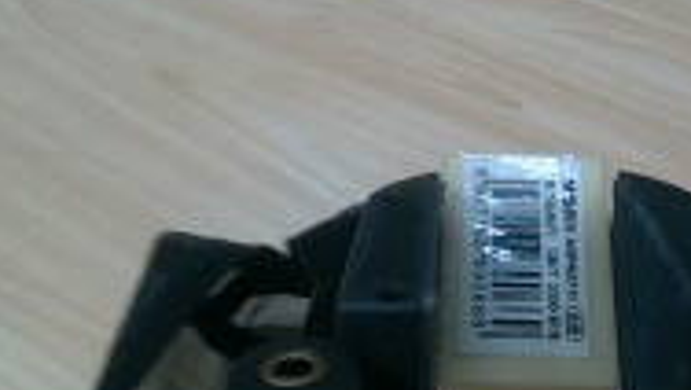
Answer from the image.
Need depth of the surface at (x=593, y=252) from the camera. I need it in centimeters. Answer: That's 9.5 centimeters.
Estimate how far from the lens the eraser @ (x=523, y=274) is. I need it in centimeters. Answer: It's about 9.4 centimeters away.
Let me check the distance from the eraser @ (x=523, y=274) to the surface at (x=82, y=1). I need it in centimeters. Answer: That's roughly 34.2 centimeters.
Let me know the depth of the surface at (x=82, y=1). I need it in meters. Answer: Roughly 0.389 meters from the viewpoint.
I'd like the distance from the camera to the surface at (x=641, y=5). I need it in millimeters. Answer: Its depth is about 339 millimeters.
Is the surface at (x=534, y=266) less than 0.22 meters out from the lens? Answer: Yes.
